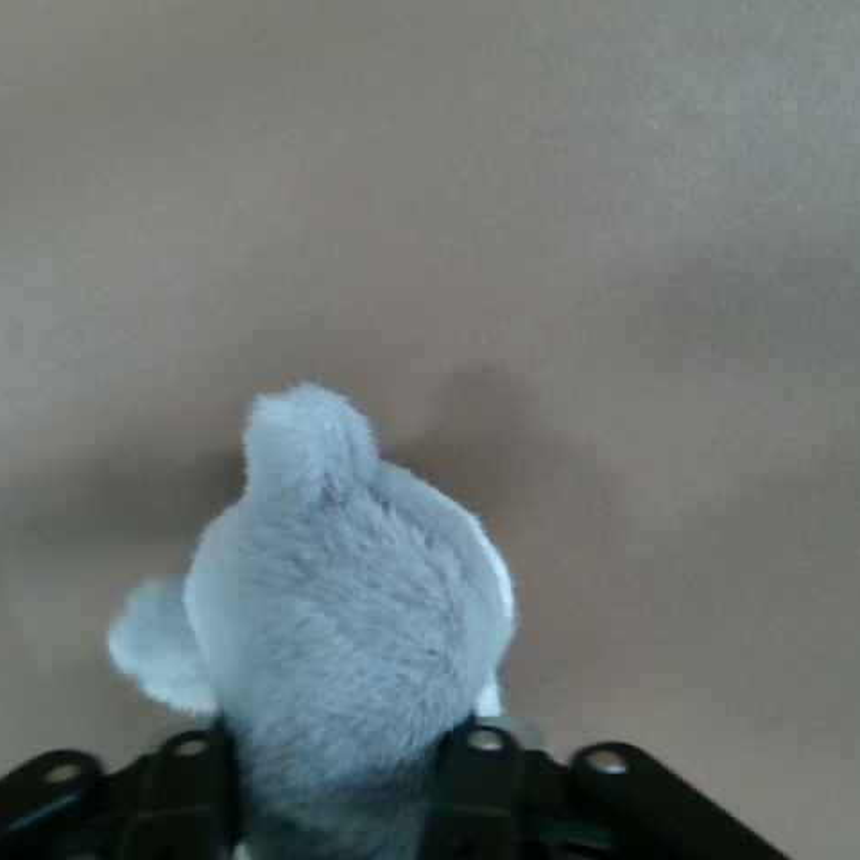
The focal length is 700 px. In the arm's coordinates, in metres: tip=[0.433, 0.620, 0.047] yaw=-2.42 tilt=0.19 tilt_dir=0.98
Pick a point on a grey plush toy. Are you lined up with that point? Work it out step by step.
Grey plush toy: at (337, 617)
Spot straight below the gripper: (354, 685)
Offset right in the picture ≈ 0.006 m, ignoring height (the point only appears left of the landing spot because of the viewpoint)
Offset up in the picture ≈ 0.034 m
Picture right, in the arm's axes = (cos(yaw), sin(yaw)) = (cos(-2.42), sin(-2.42)) = (-0.751, -0.661)
Picture up, in the arm's axes = (-sin(yaw), cos(yaw)) = (0.661, -0.751)
Move = offset right * picture right + offset up * picture up = 0.006 * (-0.751, -0.661) + 0.034 * (0.661, -0.751) = (0.018, -0.030) m
Goal = tip + move = (0.433, 0.620) + (0.018, -0.030) = (0.451, 0.590) m
Length of the move = sqrt(0.018^2 + (-0.030)^2) = 0.035 m
Lined up (within 0.02 m)? 0.035 >= 0.02, so no
